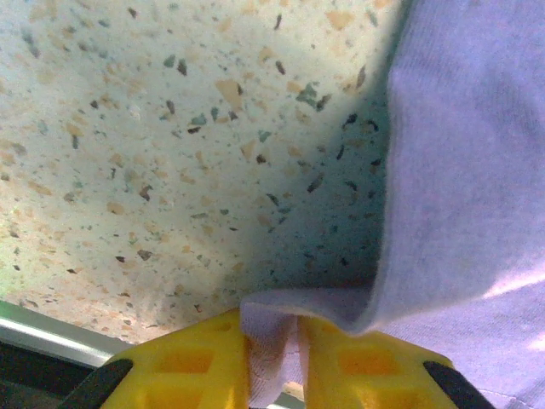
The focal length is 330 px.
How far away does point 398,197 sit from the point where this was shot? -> That's 6.3 cm.
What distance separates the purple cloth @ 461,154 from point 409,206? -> Best guess: 1.3 cm.
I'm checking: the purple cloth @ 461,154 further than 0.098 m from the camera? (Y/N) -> N
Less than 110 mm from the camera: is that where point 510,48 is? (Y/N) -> Y
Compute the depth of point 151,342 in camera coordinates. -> I'd say 7.0 cm.
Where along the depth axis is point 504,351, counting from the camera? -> Depth: 9.7 cm.
